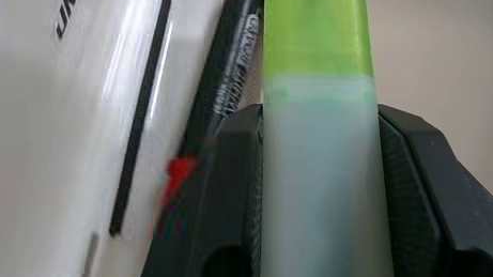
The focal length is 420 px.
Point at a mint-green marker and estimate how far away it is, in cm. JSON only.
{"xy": [326, 256], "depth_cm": 7.4}
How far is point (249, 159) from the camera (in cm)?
7.2
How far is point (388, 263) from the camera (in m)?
0.07
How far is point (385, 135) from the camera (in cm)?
8.4
